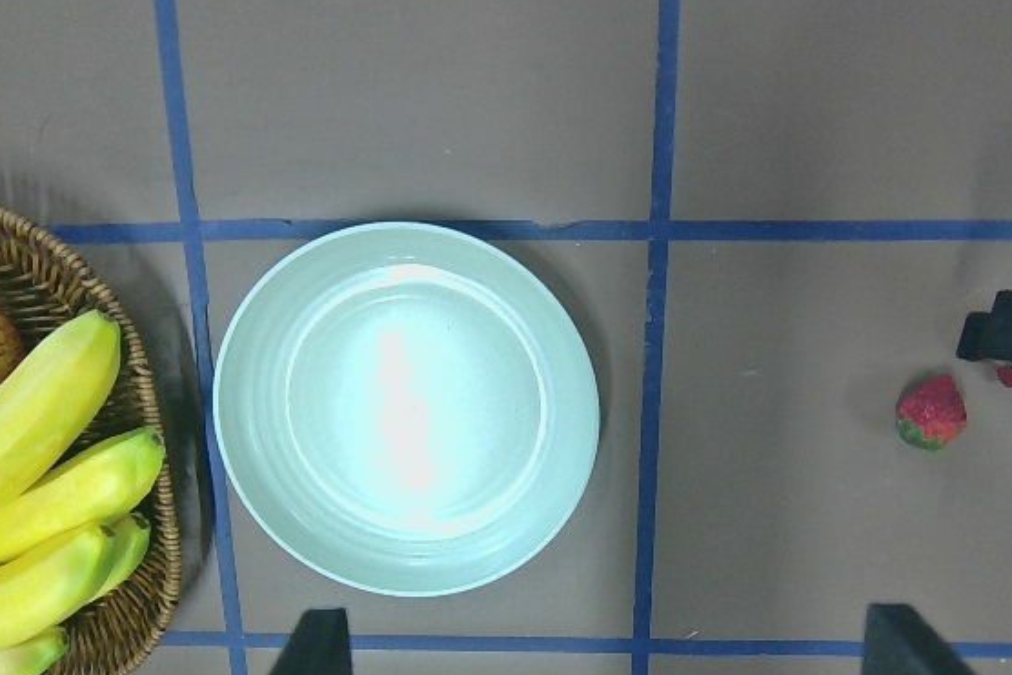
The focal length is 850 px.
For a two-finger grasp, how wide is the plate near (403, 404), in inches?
7.7 in.
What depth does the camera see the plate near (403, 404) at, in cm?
44.9 cm.
